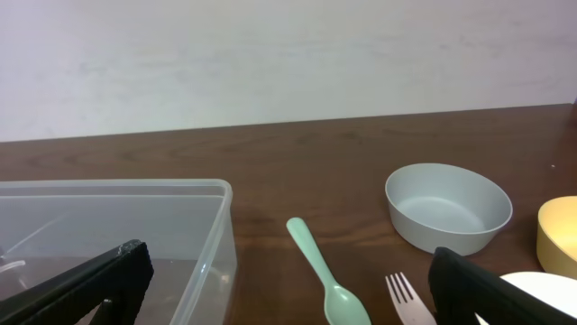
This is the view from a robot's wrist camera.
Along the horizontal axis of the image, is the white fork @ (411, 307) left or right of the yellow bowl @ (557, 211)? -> left
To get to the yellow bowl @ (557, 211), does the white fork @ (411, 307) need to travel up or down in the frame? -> up
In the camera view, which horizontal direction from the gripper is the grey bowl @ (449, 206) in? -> right
